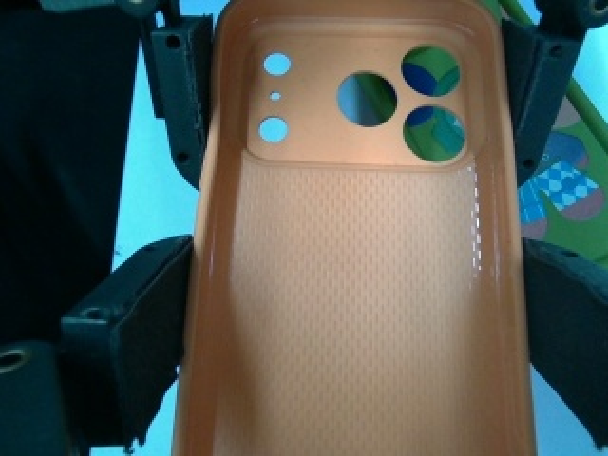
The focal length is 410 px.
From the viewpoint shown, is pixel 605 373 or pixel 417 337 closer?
pixel 605 373

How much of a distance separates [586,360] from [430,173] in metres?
0.05

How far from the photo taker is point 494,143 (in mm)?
90

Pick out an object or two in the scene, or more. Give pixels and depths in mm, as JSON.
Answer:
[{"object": "green case", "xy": [607, 204], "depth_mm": 147}]

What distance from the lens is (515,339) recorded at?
3.06 inches

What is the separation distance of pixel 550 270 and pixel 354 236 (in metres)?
0.04

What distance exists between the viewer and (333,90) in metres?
0.10

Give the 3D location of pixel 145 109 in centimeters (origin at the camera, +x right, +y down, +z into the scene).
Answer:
(-6.9, -5.2, 18.1)

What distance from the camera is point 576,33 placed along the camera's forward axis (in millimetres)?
79

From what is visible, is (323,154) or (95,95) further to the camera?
(95,95)

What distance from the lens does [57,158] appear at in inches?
9.25

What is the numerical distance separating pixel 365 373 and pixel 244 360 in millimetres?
25

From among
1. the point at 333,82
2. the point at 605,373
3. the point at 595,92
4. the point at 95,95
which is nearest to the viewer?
the point at 605,373

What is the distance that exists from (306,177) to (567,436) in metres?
0.13

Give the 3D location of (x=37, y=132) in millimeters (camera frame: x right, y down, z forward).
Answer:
(-151, -54, 235)

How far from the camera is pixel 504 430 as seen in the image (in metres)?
0.08

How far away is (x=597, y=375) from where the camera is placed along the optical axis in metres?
0.06

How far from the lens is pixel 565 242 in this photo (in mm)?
144
